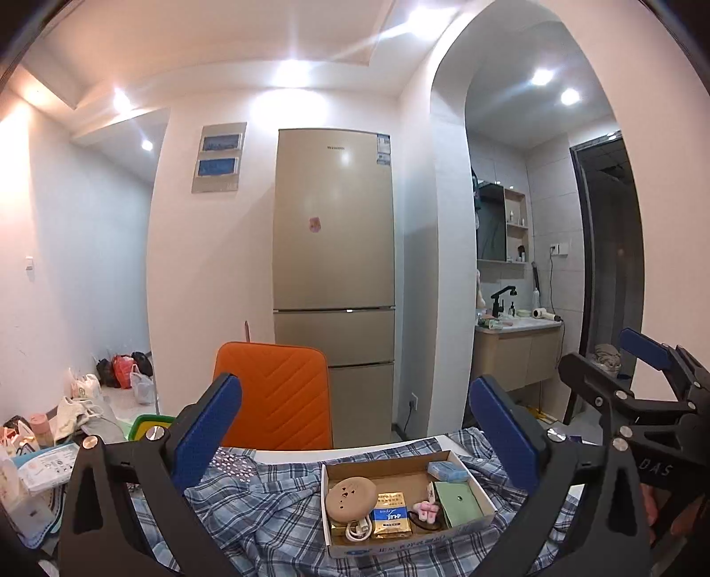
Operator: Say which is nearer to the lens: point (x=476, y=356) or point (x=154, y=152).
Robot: point (x=476, y=356)
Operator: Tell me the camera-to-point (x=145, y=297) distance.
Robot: approx. 2.73 m
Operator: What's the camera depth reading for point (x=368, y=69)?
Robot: approx. 1.31 m
